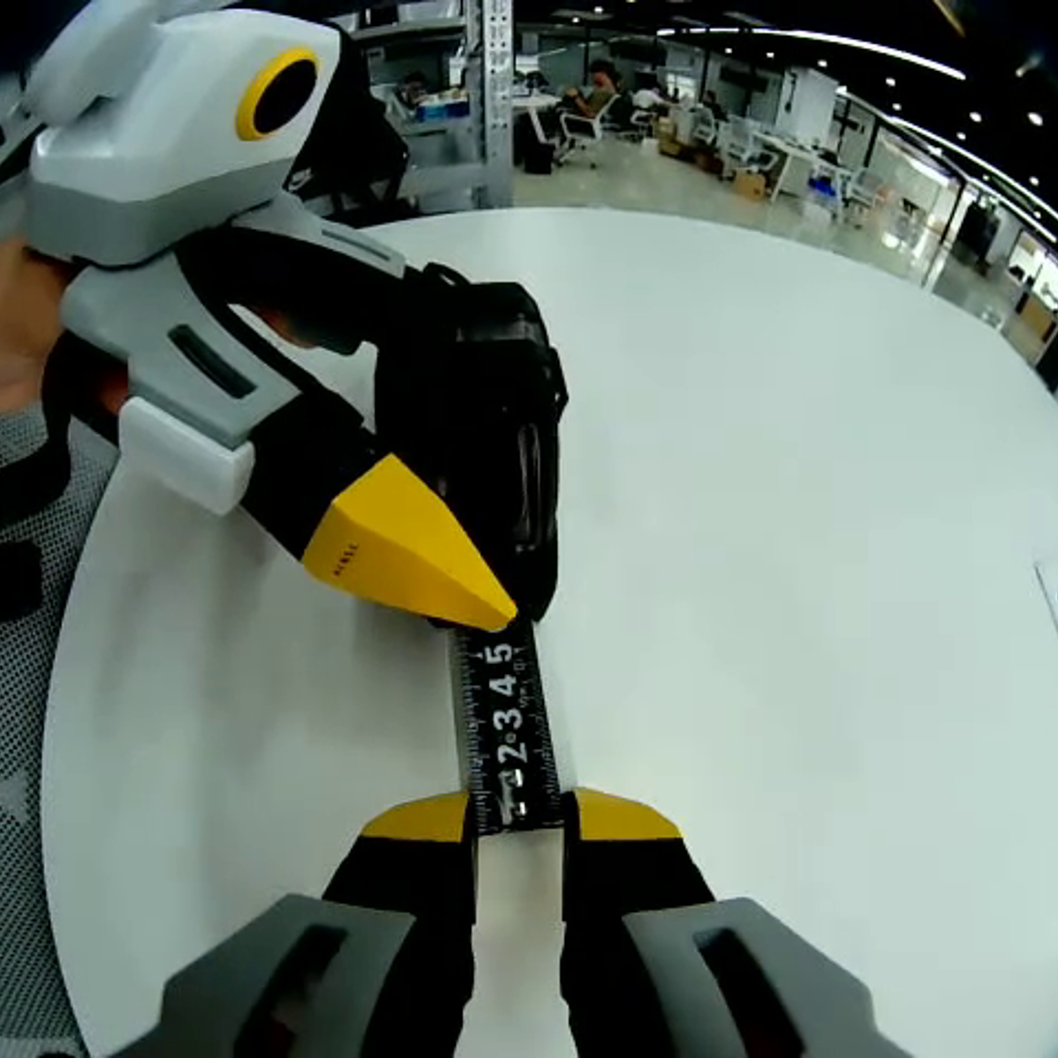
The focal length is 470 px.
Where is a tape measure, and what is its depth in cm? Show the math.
Pixel: (503, 726)
Edge pixels: (460, 735), (547, 721)
Size in pixels = √((547 - 460)² + (735 - 721)²) = 88 px
Physical size ≈ 2.4 cm
Depth = focal length · physical size / size in pixels = 470 · 2.4 / 88 = 12.8 cm
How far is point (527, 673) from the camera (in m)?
0.13
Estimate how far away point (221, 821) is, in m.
0.12
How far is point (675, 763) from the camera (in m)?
0.13
